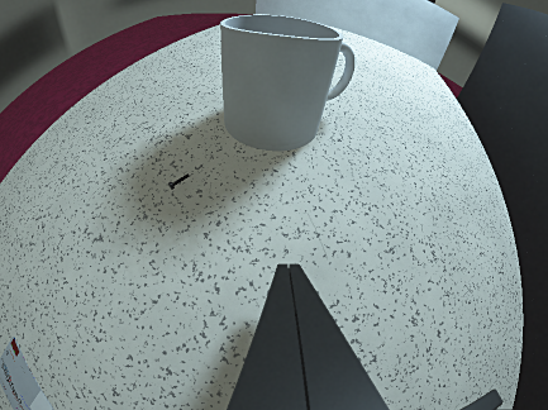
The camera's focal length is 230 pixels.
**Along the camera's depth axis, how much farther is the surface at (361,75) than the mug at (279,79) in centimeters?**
Approx. 19.3 cm

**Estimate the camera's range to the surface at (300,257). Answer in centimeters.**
Approx. 13.8 cm

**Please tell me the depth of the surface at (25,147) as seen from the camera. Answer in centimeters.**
Approx. 97.9 cm

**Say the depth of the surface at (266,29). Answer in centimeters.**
Approx. 16.9 cm

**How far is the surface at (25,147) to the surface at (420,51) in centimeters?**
Approx. 247.1 cm

